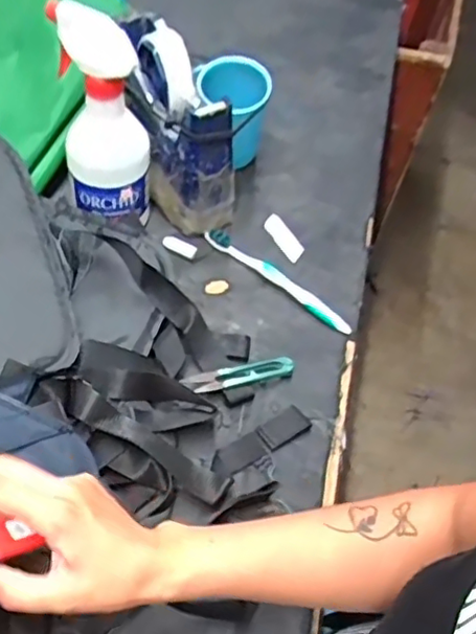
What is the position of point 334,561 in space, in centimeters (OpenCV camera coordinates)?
(5.9, 14.9, 35.6)

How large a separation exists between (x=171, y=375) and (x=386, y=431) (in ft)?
3.605

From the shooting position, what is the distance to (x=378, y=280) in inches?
67.62

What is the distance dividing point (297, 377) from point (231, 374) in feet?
0.202

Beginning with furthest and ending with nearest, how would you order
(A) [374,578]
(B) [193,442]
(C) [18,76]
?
(C) [18,76] > (B) [193,442] > (A) [374,578]

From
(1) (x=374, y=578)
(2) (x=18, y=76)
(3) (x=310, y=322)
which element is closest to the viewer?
(1) (x=374, y=578)

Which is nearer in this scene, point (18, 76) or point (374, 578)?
point (374, 578)

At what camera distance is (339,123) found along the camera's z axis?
0.818 meters

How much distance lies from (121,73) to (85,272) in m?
0.157

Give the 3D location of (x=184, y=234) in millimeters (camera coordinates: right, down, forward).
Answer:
(-60, -76, 680)

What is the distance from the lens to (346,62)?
35.34 inches

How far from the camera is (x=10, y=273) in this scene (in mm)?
527

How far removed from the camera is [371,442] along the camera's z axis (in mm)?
1474

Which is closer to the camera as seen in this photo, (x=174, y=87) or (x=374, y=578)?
(x=374, y=578)

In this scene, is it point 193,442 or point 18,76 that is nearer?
point 193,442

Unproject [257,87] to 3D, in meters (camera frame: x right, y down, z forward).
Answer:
(0.013, -0.220, 0.721)

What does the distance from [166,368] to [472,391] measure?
1.281m

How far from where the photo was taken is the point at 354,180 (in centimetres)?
75.5

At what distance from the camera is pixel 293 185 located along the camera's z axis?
2.448 feet

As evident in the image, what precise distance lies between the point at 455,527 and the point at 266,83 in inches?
19.97

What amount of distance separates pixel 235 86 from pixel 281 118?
9.2 centimetres

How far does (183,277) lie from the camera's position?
0.627 meters

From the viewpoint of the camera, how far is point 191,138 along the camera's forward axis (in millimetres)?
609
